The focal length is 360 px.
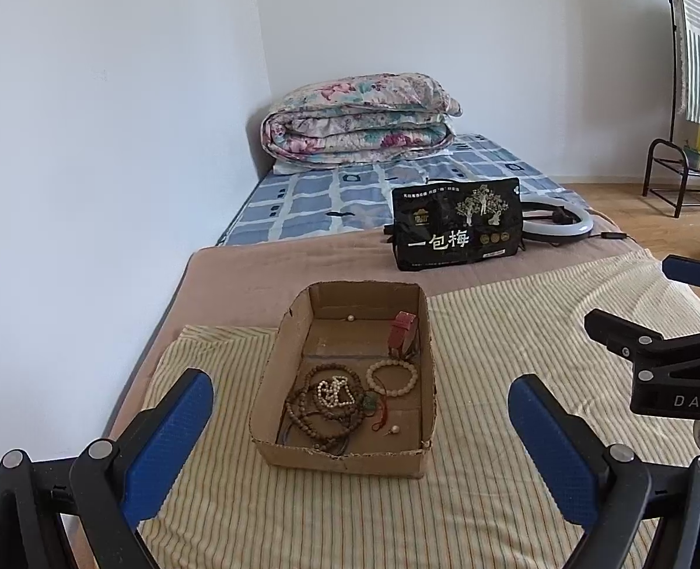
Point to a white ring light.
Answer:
(566,217)

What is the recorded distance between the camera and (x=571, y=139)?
167.0 cm

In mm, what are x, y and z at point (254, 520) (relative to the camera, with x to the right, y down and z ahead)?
(-95, 233, 290)

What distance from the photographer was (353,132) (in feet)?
4.06

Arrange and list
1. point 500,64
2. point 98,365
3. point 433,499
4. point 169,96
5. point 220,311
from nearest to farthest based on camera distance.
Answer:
point 433,499 < point 98,365 < point 220,311 < point 169,96 < point 500,64

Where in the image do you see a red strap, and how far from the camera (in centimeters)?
(403, 332), 41.4 centimeters

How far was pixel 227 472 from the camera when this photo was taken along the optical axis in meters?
0.34

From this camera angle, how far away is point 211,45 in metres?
0.83

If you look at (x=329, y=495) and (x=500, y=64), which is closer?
(x=329, y=495)

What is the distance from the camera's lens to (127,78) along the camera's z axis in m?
0.47

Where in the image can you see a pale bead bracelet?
(392, 376)

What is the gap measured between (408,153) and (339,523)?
125.0 cm

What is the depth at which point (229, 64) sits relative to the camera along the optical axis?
994 millimetres

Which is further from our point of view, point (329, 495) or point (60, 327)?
point (60, 327)

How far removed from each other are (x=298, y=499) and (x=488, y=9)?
2.00m

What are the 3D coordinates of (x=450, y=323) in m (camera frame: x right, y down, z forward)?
(0.142, 0.056, 0.496)

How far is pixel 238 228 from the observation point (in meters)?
0.92

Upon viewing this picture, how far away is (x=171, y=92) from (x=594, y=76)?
2097 mm

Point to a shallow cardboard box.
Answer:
[275, 369]

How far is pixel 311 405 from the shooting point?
1.312ft

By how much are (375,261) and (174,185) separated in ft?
1.48

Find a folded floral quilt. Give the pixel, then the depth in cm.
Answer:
[356,118], 120.7 cm

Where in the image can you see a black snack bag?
(458, 231)
